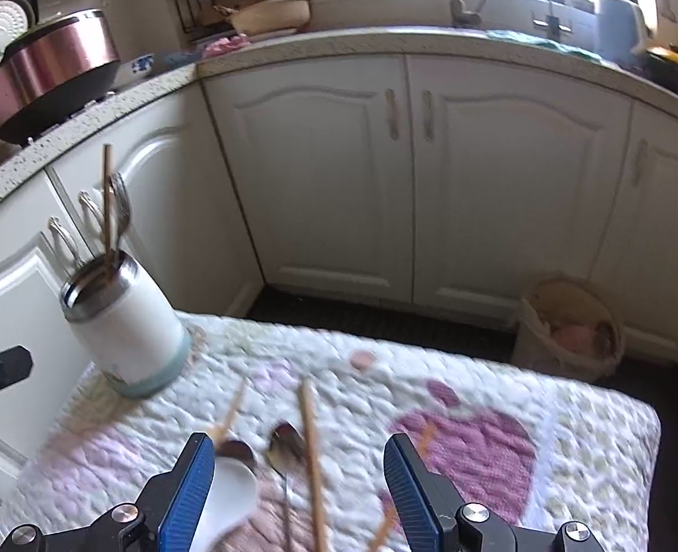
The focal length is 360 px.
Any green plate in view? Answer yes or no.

no

Guess how far the quilted mat at pixel <556, 403> is from the lens. If something is missing from the image, reply 'absent'.

27.0 centimetres

Tell me how far into the scene the speckled counter at pixel <350, 45> sits, measured from the camera. If something is missing from the image, reply 'absent'.

59.3 centimetres

Where in the image do you see any white cabinets, and how far from the camera (in cm)? If something is missing from the image, reply 'absent'.

<332, 178>, 83.6 centimetres

